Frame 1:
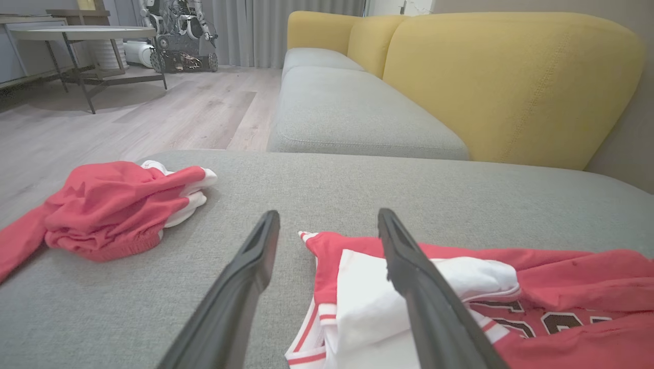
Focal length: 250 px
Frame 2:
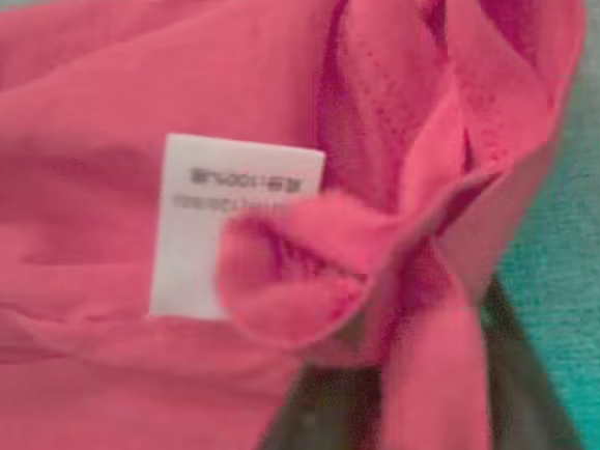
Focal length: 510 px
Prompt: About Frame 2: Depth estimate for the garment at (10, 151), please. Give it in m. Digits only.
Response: 0.12

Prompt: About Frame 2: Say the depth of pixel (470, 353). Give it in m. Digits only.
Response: 0.07

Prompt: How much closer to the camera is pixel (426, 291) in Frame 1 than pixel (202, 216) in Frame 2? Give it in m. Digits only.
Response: 0.03

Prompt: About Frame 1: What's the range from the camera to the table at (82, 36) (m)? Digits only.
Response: 1.32

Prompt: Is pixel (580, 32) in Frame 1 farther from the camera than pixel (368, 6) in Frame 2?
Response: Yep

